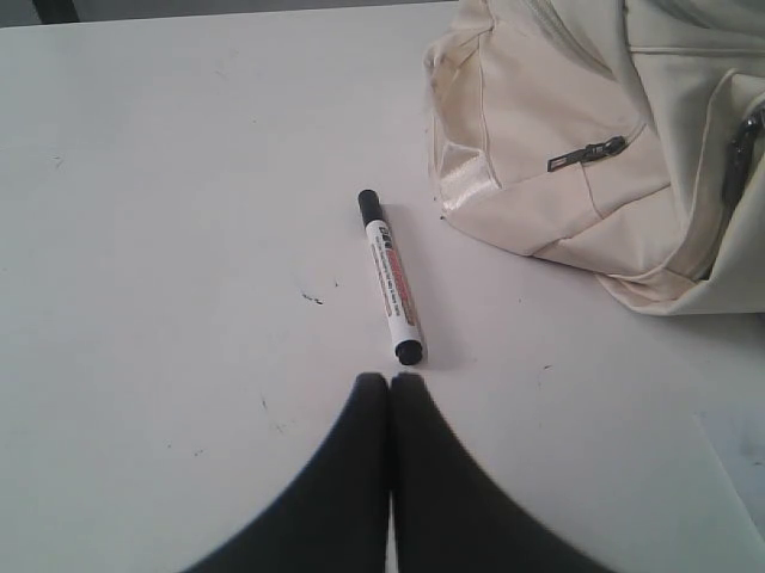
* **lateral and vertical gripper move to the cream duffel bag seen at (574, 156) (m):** right 0.109; up 0.009
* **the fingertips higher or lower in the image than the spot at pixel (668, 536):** higher
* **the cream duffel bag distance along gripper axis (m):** 0.236
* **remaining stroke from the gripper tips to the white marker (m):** 0.200
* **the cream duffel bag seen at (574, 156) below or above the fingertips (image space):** above
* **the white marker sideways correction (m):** right 0.005
